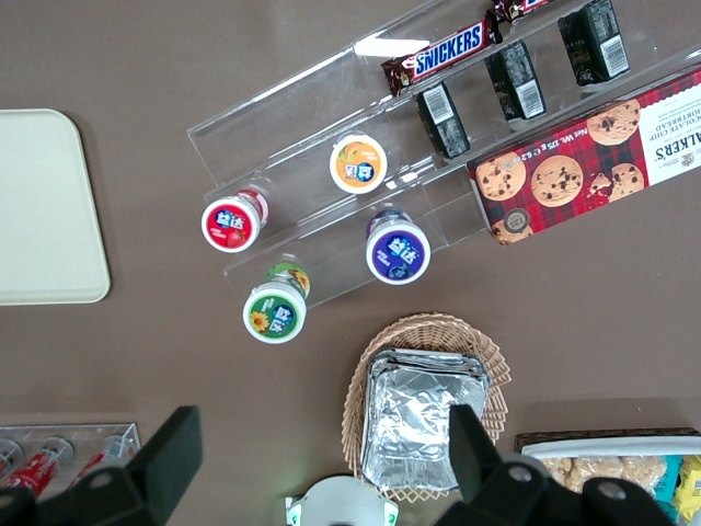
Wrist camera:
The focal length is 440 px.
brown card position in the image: can't see any brown card
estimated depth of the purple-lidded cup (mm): 385
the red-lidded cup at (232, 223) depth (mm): 414
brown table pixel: (144, 416)
